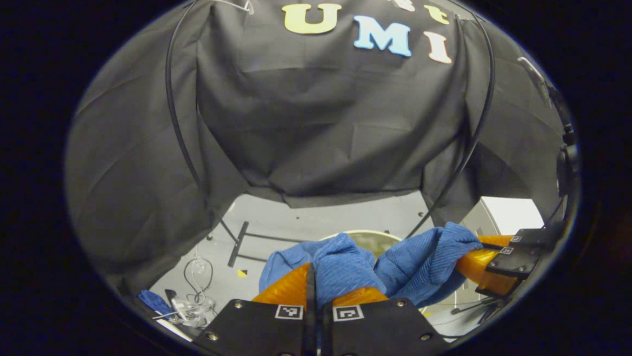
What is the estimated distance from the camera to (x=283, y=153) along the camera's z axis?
109.5 cm

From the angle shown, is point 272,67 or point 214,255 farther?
point 214,255

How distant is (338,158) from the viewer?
3.579 ft

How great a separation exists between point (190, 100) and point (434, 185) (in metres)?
1.855

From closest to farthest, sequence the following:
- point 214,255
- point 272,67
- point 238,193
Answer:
point 272,67 → point 214,255 → point 238,193

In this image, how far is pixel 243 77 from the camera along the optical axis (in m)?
0.732

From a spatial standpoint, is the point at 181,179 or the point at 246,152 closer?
the point at 181,179

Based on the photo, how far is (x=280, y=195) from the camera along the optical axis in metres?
1.297

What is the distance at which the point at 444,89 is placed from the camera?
0.702 meters

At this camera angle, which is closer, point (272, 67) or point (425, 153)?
point (272, 67)

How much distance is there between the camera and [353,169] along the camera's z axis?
44.39 inches

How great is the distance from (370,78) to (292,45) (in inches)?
18.38

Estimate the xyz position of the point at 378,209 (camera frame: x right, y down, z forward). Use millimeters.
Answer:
(448, 260, 1164)

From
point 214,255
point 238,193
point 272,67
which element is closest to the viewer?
point 272,67

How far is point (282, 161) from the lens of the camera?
114.4 cm

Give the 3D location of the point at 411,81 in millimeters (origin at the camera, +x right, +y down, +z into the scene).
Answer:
(551, -633, 737)

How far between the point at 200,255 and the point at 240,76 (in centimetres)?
133.5

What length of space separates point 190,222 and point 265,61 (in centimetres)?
120.8

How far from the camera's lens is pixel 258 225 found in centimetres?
111.9

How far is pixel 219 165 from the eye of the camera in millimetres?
1064

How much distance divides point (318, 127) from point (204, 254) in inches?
49.01

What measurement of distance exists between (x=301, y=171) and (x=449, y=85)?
120.2 cm

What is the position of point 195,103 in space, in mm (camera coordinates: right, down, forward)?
(-751, -520, 783)
